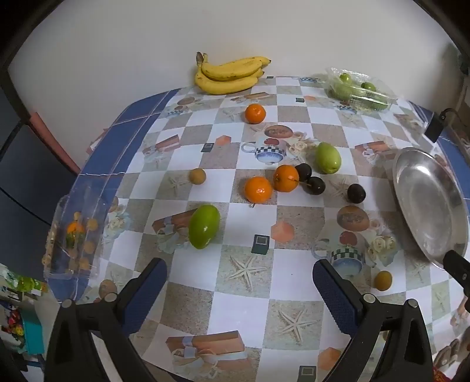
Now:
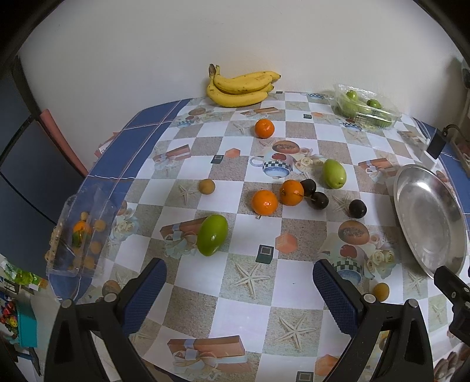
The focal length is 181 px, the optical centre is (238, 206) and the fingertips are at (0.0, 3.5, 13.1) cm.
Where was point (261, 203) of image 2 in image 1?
[254, 190]
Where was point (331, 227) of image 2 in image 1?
[329, 213]
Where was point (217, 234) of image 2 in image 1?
[209, 225]
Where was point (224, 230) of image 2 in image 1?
[216, 221]
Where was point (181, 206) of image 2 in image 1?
[172, 198]
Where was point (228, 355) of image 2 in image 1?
[227, 351]
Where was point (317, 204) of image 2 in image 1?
[314, 189]
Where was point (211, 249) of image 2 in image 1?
[204, 242]
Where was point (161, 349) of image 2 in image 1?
[159, 348]
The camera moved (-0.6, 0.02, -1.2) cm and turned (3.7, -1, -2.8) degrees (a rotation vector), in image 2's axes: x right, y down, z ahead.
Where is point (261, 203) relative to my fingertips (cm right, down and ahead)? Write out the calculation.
Match in image 1: (254, 190)
Lens distortion: small
With the camera's turn undone = (254, 190) rotated by (-3.7, 1, 2.8) degrees = (258, 203)
Disparity in x = 258 − 261 = -3 px, too small to triangulate
Estimated depth ≈ 23.9 cm
Right of the camera = (x − centre x) × depth ÷ focal length = (261 − 238) × 23.9 ÷ 181 = 3.0 cm
Down from the camera = (y − centre y) × depth ÷ focal length = (203 − 206) × 23.9 ÷ 181 = -0.4 cm
Offset = (right, down, depth) − fingertips = (3.0, -0.4, 23.9) − (0.0, 3.5, 13.1) = (3.0, -3.9, 10.8) cm
Is that point where the fingertips would close? no
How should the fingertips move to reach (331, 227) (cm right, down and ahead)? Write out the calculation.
Match in image 1: (329, 213)
Lens distortion: too large to triangulate
Estimated depth ≈ 23.3 cm
Right of the camera ≈ 13.3 cm
Down from the camera ≈ 3.0 cm
Offset = (right, down, depth) − fingertips = (13.3, 3.0, 23.3) − (0.0, 3.5, 13.1) = (13.3, -0.5, 10.2) cm
Is that point where the fingertips would close? no
